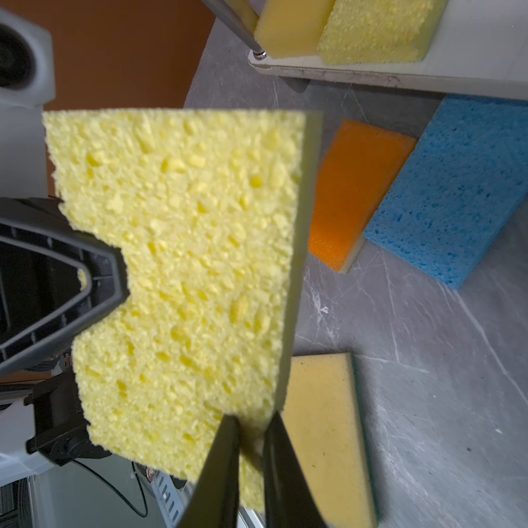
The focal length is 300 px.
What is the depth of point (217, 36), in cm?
47.6
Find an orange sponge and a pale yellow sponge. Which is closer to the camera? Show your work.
Orange sponge: pixel (367, 155), depth: about 25.0 cm
Pale yellow sponge: pixel (188, 185), depth: about 7.7 cm
Compare the depths: 7.7 < 25.0
Closer: pale yellow sponge
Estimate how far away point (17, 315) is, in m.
0.119
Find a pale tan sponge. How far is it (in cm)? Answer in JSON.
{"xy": [291, 24], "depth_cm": 23.8}
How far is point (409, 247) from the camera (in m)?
0.221
